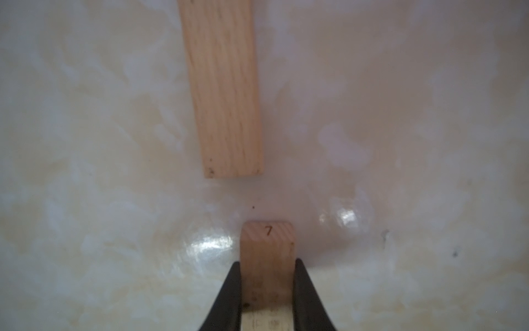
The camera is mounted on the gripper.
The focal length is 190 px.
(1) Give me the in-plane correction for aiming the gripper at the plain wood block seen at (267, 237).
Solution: The offset is 2 mm to the right and 24 mm up.
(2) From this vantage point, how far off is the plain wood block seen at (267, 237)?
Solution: Estimated at 83 mm.
